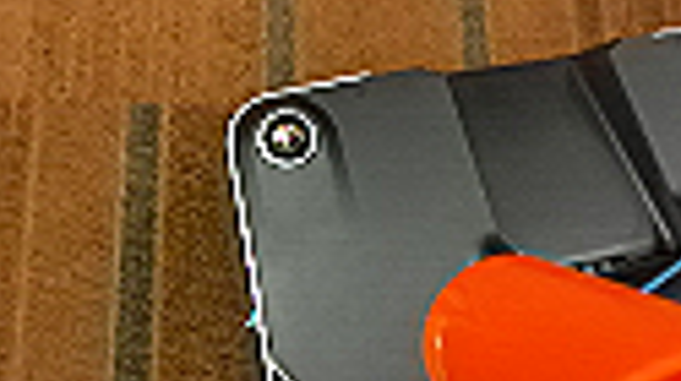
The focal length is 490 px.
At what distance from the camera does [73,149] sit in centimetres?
71.4

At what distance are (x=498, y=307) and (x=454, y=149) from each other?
325 millimetres

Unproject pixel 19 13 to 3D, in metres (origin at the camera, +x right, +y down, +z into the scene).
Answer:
(-0.467, -0.258, 0.747)

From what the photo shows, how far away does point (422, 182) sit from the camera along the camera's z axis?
462 millimetres

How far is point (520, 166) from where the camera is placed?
1.660ft

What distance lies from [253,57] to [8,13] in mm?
353

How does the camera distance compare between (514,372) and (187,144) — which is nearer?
(514,372)

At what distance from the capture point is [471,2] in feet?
2.786

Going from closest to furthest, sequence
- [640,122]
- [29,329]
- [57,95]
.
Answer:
[640,122] → [29,329] → [57,95]

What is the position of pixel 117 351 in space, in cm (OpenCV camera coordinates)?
(-29.8, 21.6, 66.6)

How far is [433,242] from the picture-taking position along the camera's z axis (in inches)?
17.52

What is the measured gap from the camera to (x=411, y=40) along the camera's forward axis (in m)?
0.818

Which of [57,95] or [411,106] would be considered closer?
[411,106]

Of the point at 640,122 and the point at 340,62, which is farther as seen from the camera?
the point at 340,62

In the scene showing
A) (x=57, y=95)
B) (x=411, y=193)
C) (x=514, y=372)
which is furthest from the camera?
(x=57, y=95)

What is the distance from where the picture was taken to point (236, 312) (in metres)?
0.692

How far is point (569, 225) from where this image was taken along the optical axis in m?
0.489

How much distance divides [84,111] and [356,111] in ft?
1.507

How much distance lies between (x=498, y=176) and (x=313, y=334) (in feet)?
0.804

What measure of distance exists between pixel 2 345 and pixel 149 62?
0.434m

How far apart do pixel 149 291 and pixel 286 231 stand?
13.61 inches

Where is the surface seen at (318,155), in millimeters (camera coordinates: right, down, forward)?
(-20, -32, 455)

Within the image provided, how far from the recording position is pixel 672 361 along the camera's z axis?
0.329 ft
